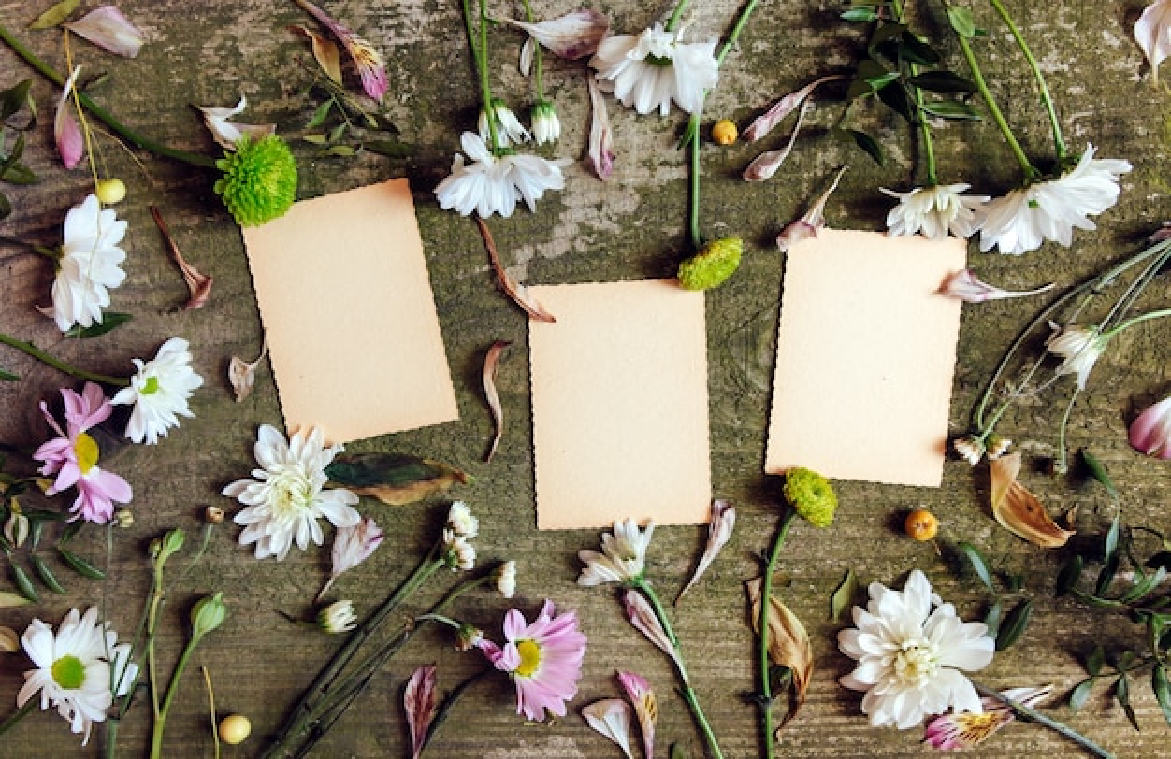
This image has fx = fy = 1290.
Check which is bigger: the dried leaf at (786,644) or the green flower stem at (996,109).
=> The green flower stem
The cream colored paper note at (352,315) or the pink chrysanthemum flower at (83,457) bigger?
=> The cream colored paper note
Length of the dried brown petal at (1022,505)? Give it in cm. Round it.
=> 4 centimeters
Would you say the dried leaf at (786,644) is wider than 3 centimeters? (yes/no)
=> No
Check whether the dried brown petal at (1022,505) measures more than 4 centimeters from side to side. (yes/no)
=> No
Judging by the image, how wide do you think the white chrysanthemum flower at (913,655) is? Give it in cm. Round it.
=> 6 centimeters
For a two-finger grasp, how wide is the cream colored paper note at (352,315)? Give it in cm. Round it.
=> 6 centimeters
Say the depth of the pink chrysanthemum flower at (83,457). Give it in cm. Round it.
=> 49 centimeters
